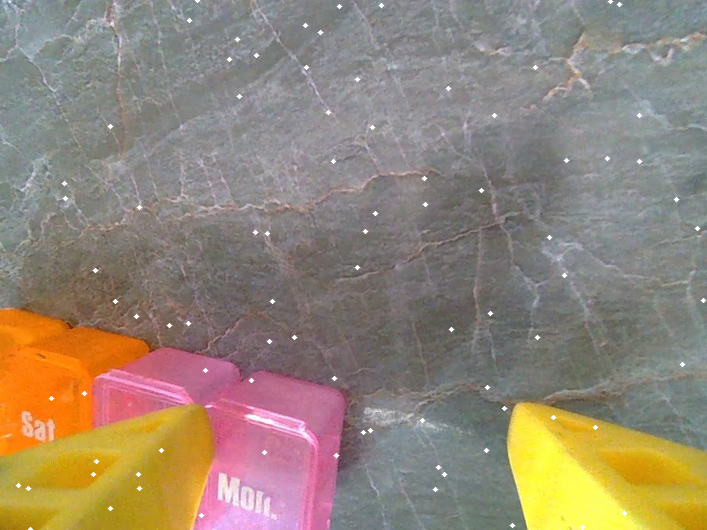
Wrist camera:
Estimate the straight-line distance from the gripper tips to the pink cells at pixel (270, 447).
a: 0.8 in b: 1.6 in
a
